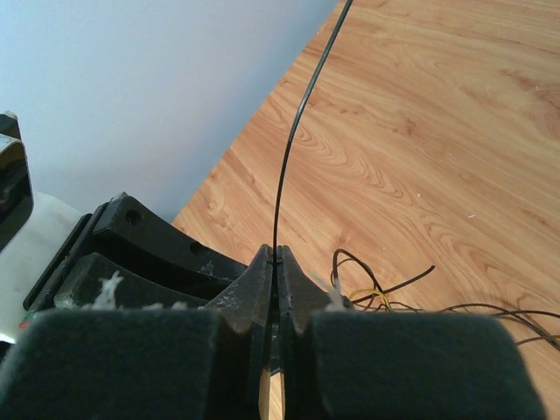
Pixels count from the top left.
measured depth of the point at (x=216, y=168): 670 millimetres
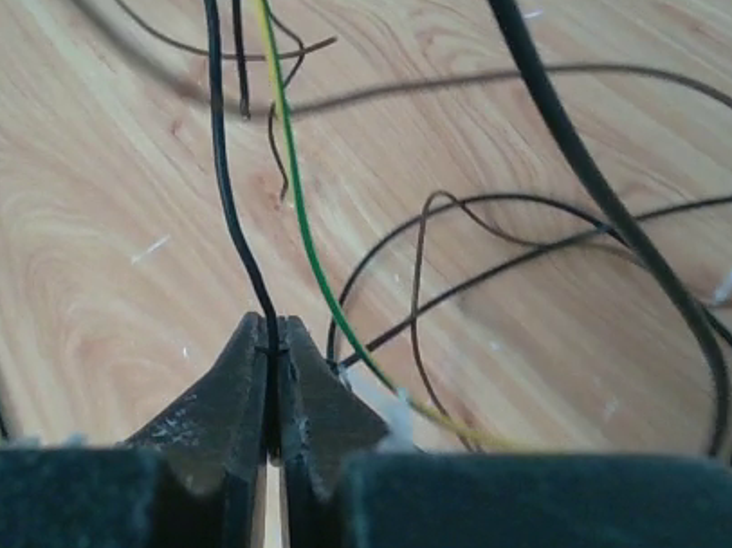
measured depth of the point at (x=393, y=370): 270 millimetres
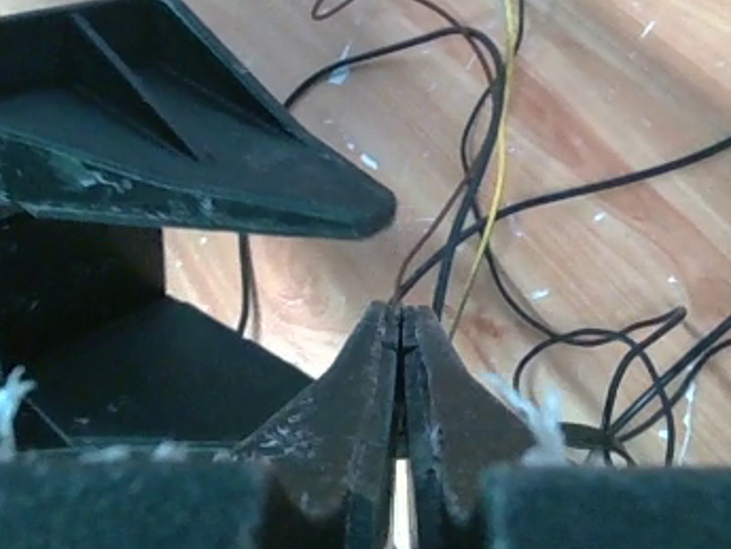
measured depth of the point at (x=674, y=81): 245 millimetres
